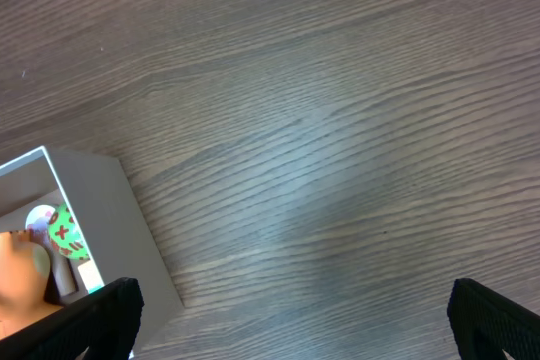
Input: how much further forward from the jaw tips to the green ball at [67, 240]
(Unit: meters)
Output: 0.17 m from the fingertips.
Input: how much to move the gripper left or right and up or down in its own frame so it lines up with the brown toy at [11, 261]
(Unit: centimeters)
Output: The alignment correction needed for the brown toy at [11, 261] in the gripper's own frame is 26 cm left and 13 cm down.
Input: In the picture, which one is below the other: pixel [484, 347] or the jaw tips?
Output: In the picture, pixel [484, 347] is below the jaw tips.
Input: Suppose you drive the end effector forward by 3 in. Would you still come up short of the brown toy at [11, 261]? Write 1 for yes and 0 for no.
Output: 1
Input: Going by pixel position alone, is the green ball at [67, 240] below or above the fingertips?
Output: The green ball at [67, 240] appears above the fingertips in the image.
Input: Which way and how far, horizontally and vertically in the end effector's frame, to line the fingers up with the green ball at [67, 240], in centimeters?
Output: The gripper should go 21 cm left and 10 cm down.
